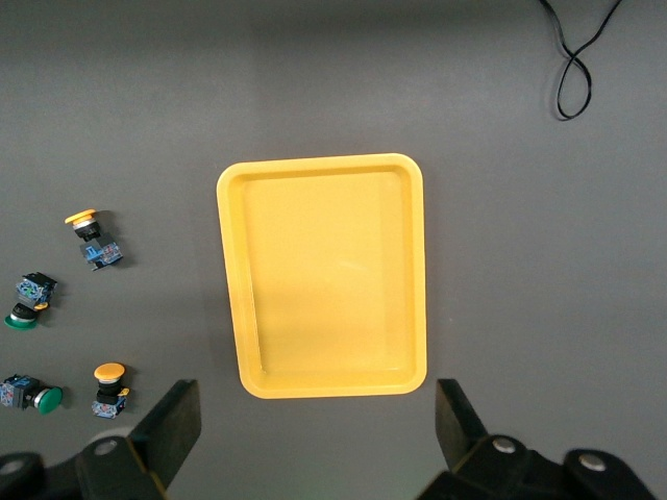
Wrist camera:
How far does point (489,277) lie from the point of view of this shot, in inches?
It's 22.1 inches away.
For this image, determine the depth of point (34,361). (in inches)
I'd estimate 24.5 inches.
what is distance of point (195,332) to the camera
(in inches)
Somewhere near 23.6 inches.
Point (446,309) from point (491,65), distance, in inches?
Estimated: 12.9 inches.
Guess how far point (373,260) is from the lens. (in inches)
Its depth is about 22.1 inches.
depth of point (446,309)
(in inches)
I'd say 22.5 inches.
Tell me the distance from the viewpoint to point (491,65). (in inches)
About 19.9 inches.
